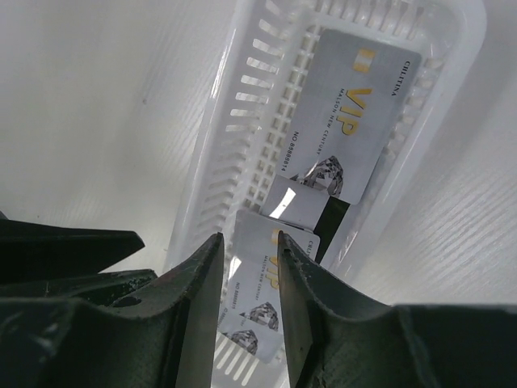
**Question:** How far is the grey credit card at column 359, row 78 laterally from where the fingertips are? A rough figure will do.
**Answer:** right: 6 centimetres

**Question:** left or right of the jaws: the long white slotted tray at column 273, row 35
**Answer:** right

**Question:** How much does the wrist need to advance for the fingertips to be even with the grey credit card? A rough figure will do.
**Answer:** 8 centimetres

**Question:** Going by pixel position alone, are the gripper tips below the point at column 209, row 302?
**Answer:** no

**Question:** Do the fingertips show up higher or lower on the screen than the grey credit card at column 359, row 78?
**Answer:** lower

